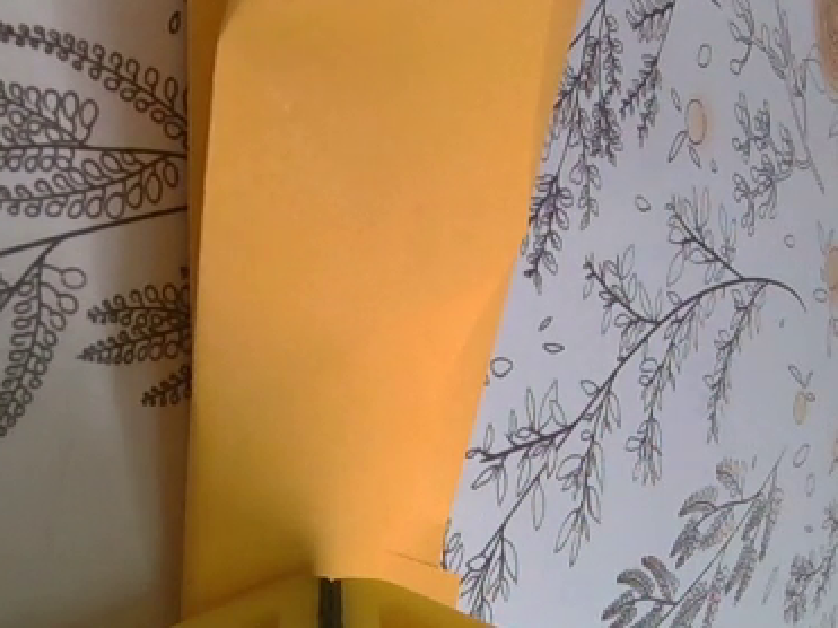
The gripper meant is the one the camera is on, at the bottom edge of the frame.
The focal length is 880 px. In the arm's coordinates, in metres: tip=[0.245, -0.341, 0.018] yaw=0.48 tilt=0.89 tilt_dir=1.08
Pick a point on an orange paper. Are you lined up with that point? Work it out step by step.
Orange paper: pixel (373, 208)
Spot straight below the gripper: (292, 608)
Gap right in the image: about -0.002 m
Gap up in the image: about 0.043 m
Image right, in the arm's axes = (cos(yaw), sin(yaw)) = (cos(0.48), sin(0.48)) = (0.887, 0.462)
Image up, in the arm's axes = (-sin(yaw), cos(yaw)) = (-0.462, 0.887)
Move = gap right * image right + gap up * image up = -0.002 * (0.887, 0.462) + 0.043 * (-0.462, 0.887) = (-0.022, 0.037) m
New position = tip + move = (0.245, -0.341) + (-0.022, 0.037) = (0.223, -0.304) m
Distance to move = sqrt((-0.022)^2 + 0.037^2) = 0.043 m
Lined up (within 0.02 m)? 0.043 >= 0.02, so no
